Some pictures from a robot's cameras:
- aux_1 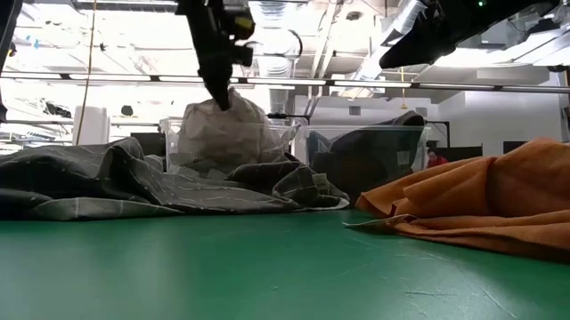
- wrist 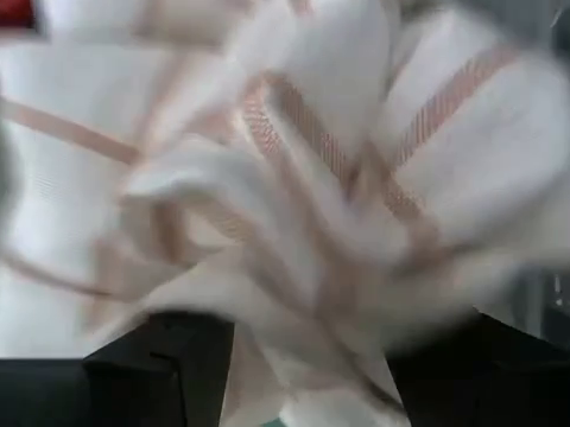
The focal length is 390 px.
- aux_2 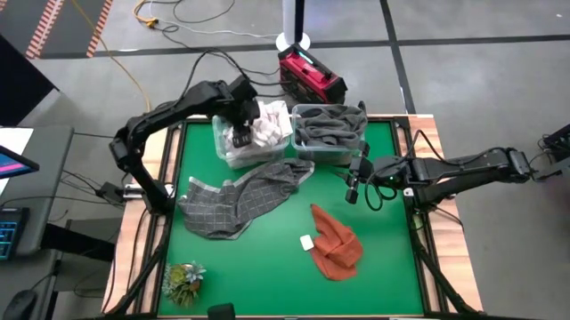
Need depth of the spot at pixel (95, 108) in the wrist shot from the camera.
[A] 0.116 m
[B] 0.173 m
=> A
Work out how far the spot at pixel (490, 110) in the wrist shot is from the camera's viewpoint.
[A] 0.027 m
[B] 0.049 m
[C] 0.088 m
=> C
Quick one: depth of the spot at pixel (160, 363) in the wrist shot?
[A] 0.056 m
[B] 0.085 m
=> A
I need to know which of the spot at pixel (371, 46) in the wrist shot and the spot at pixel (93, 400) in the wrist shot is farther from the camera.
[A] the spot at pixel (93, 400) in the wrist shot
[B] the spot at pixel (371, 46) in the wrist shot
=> B
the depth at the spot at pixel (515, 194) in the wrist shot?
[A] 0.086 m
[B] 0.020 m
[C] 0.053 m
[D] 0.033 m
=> A
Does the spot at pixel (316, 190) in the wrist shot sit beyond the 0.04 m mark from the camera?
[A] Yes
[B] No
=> A
